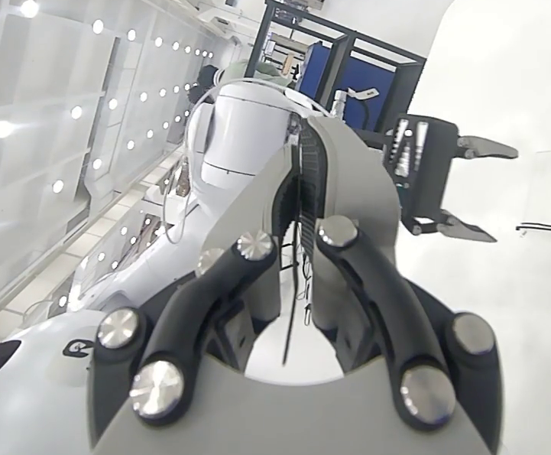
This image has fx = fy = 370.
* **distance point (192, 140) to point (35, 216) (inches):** 225.5
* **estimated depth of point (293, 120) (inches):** 13.3
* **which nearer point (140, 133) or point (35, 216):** point (35, 216)
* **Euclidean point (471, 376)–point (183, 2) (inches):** 260.2
